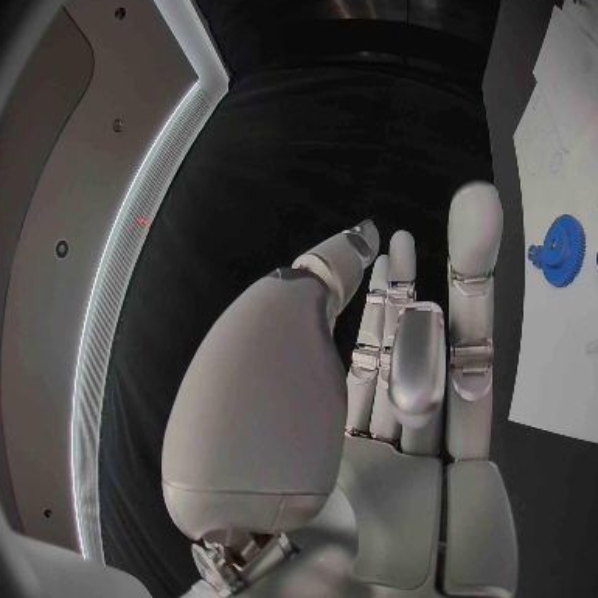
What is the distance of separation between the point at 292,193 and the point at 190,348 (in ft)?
2.146

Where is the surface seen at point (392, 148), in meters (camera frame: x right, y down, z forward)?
(0.307, -0.425, 0.615)

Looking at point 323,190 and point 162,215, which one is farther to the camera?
point 162,215

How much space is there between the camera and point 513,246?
21.4 cm

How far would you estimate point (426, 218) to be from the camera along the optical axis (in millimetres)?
523

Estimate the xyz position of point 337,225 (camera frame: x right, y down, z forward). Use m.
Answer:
(0.119, -0.185, 0.642)

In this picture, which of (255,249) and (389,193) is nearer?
(389,193)

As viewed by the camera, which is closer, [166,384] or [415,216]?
[415,216]

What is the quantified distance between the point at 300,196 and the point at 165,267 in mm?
810

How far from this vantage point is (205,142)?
3.786 feet

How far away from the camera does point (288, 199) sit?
750mm

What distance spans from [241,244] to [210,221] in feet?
0.847

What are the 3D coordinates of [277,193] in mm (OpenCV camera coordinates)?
(-89, -325, 780)

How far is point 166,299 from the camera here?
97.9cm

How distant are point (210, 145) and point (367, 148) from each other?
3.132 feet

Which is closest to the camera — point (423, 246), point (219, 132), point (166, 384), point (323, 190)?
point (423, 246)

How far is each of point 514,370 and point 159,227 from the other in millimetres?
1604

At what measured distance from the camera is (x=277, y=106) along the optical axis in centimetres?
92.1

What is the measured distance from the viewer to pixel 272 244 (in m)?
0.738

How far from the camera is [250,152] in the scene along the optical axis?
912 millimetres

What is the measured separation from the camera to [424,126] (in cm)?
58.0

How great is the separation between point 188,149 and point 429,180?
147.4 centimetres

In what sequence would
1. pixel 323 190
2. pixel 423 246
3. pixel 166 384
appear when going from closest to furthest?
pixel 423 246
pixel 323 190
pixel 166 384
